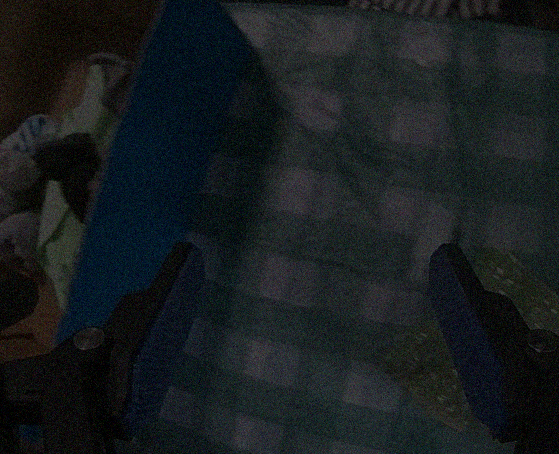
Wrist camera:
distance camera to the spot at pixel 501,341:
7.9 centimetres
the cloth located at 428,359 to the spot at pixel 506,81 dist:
19.1 centimetres
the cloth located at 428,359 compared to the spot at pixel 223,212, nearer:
the cloth located at 428,359
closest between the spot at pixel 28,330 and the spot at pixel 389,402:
the spot at pixel 389,402
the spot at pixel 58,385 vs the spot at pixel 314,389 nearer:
the spot at pixel 58,385
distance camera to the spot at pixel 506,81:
26.5 centimetres
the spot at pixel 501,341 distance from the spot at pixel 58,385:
8.4 centimetres
